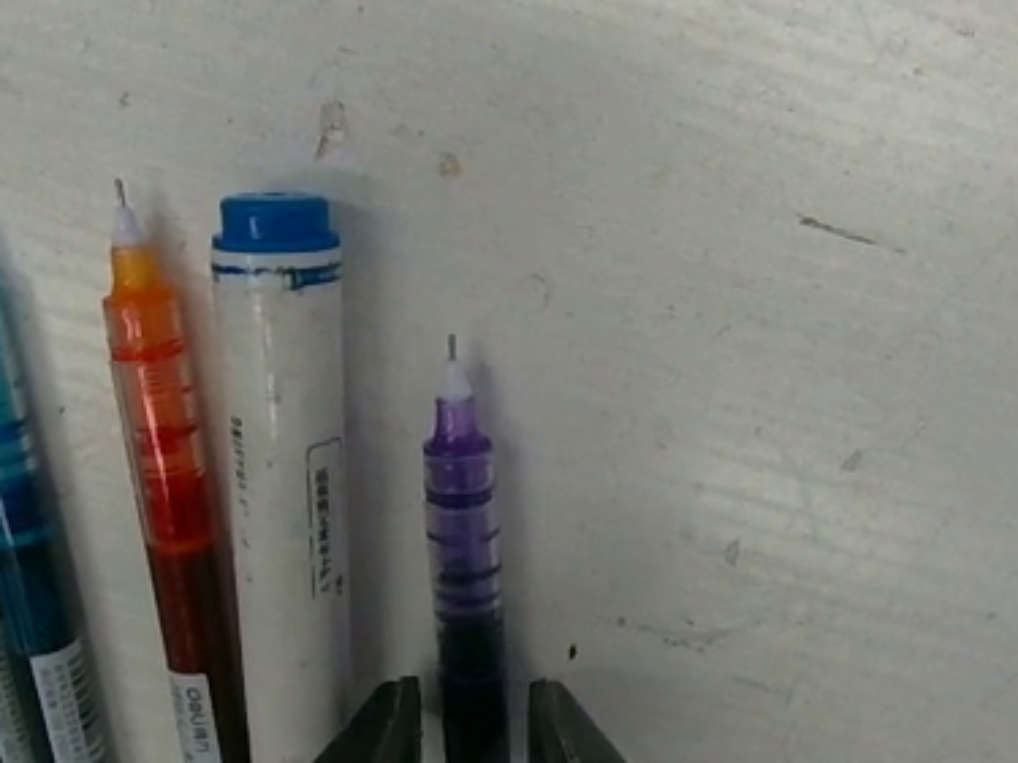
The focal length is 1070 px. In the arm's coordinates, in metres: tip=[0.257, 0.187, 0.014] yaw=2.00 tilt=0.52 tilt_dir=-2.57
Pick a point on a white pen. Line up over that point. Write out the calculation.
White pen: at (283, 487)
Spot straight below the gripper: (470, 658)
Error right in the picture ≈ -0.022 m
Error up in the picture ≈ 0.028 m
Picture right, in the arm's axes = (cos(yaw), sin(yaw)) = (cos(2.00), sin(2.00)) = (-0.416, 0.909)
Picture up, in the arm's axes = (-sin(yaw), cos(yaw)) = (-0.909, -0.416)
Move = error right · picture right + error up · picture up = -0.022 · (-0.416, 0.909) + 0.028 · (-0.909, -0.416) = (-0.016, -0.032) m
New position = tip + move = (0.257, 0.187) + (-0.016, -0.032) = (0.241, 0.155) m
Length of the move = √((-0.016)² + (-0.032)²) = 0.036 m
Lined up before moving (within 0.02 m)? 0.036 ≥ 0.02, so no
